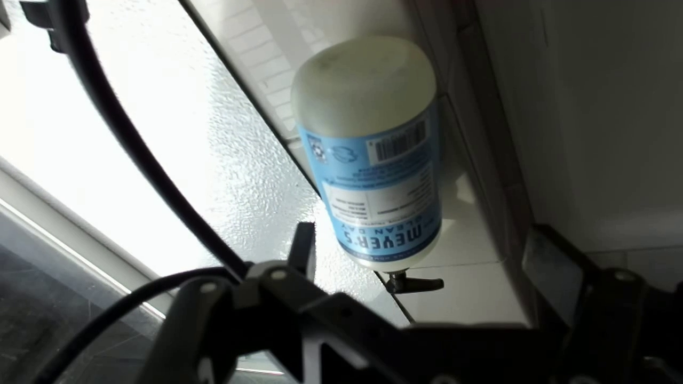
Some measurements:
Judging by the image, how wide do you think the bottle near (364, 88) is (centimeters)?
Approx. 6.1 cm.
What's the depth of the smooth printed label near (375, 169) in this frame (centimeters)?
Approx. 17.0 cm.
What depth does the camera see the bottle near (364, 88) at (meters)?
Approx. 0.159 m.
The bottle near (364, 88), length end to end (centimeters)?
Approx. 12.1 cm.
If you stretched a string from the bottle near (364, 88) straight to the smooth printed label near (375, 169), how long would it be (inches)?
Approx. 1.4 in.
